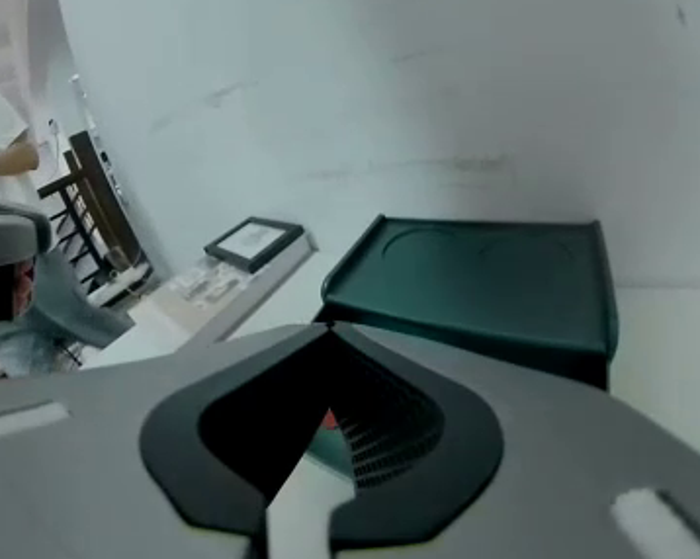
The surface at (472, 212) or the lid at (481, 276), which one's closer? the lid at (481, 276)
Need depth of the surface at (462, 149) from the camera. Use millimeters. roughly 258mm
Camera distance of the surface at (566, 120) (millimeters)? roughly 193mm
